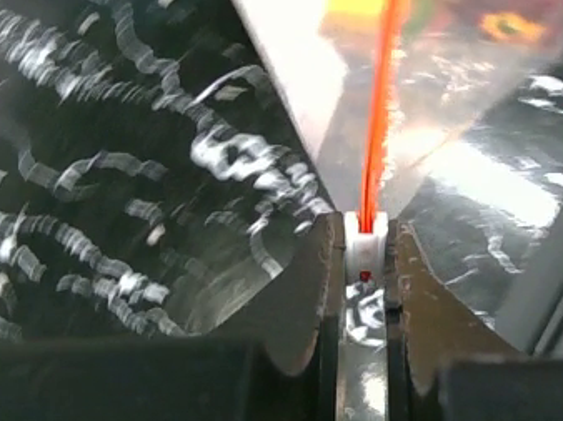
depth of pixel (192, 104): 37.8 cm
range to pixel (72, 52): 38.0 cm
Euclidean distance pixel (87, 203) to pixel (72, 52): 8.6 cm
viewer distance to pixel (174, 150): 38.1 cm
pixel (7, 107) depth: 38.5 cm
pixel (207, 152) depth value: 38.0 cm
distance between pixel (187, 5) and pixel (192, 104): 5.6 cm
